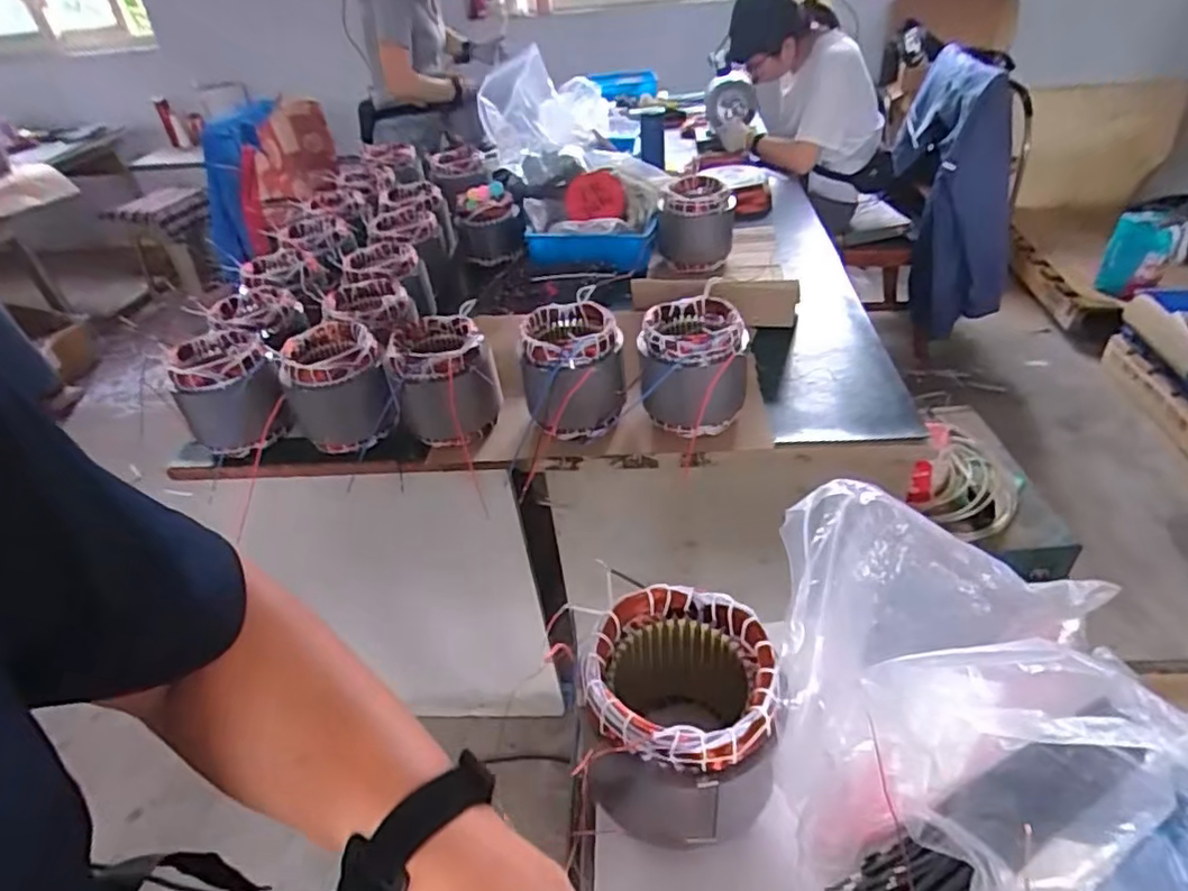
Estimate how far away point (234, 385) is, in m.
1.034
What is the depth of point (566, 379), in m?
0.966
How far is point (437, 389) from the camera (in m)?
1.001
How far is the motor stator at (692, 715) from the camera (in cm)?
54.7
